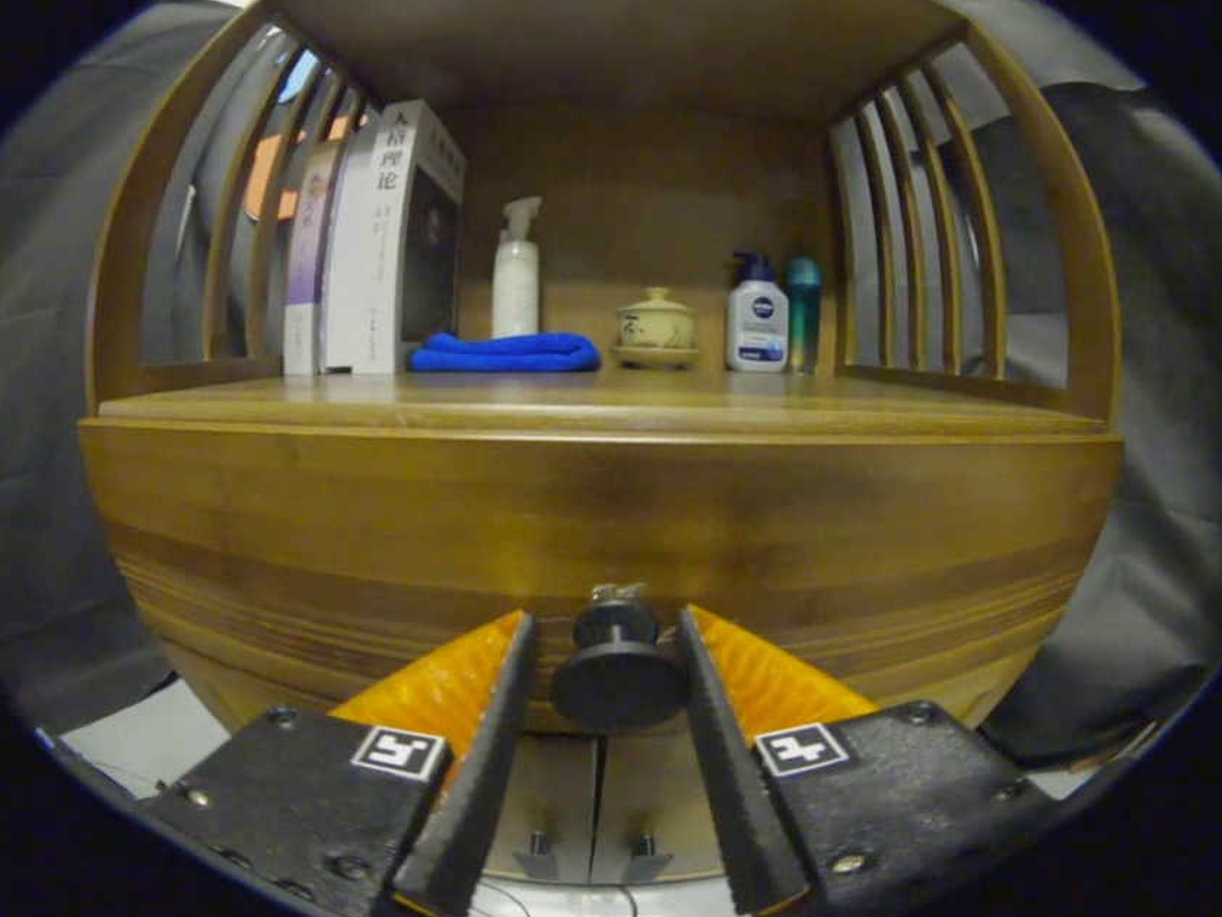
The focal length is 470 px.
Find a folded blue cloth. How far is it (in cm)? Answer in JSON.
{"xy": [505, 354], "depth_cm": 33.3}
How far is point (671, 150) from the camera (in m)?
0.435
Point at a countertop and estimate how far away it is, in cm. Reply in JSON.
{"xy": [594, 403], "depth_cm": 15.8}
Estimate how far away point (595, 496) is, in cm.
13.9
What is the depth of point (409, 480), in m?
0.136
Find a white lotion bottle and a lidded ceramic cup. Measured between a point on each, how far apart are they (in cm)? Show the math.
White lotion bottle: at (756, 320), depth ~ 43.9 cm
Lidded ceramic cup: at (656, 328), depth ~ 39.8 cm
Difference across the image ~ 10.8 cm
Depth difference = 43.9 - 39.8 = 4.1 cm
Total distance = sqrt(difference across the image**2 + depth difference**2) = sqrt(10.8**2 + 4.1**2) = 11.6 cm
